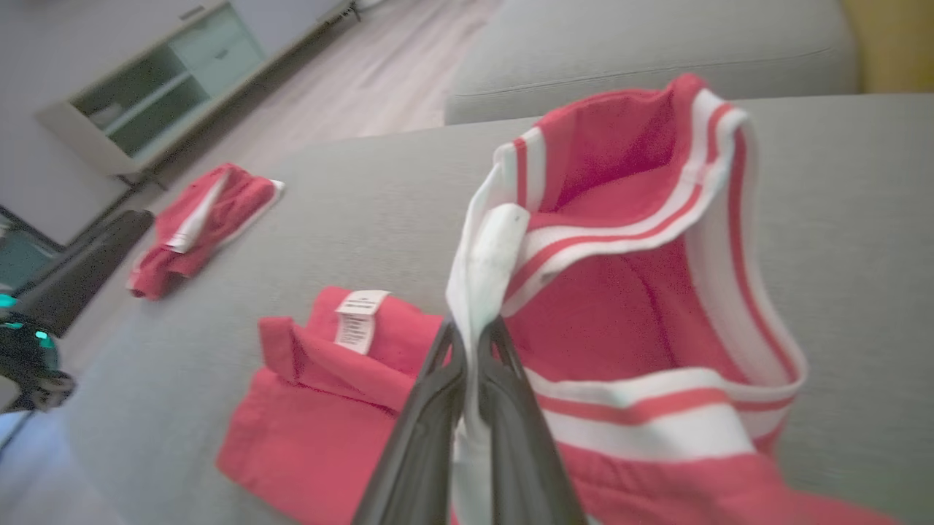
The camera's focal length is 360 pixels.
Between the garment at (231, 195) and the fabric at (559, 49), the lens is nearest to the garment.
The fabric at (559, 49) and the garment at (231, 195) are 489 millimeters apart.
